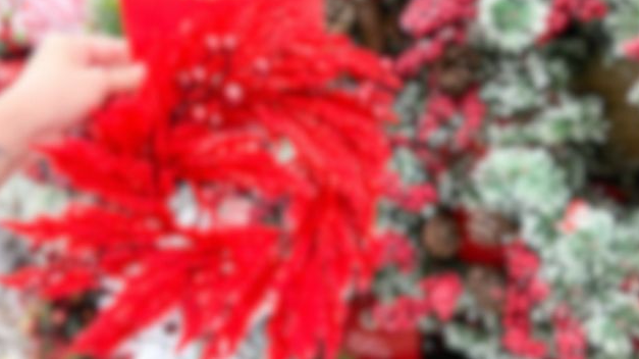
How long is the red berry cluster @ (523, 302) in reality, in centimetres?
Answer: 9.5
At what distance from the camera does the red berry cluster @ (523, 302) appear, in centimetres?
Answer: 93.1
